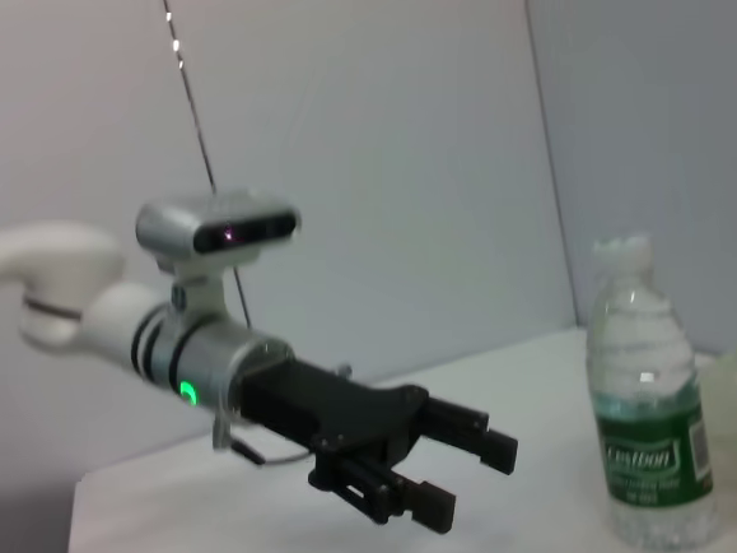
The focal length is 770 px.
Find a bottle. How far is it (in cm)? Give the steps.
Position in the image: (645, 427)
Edge pixels: (618, 240), (673, 550)
Span in the image = √((673 - 618)² + (550 - 240)²) = 315 px
Real span ≈ 17.5 cm
Distance from the camera = focal length × real span / span in the image = 770 × 17.5 / 315 = 42.8 cm
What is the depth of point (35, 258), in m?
0.484
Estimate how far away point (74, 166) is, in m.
0.759
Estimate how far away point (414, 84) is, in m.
0.868
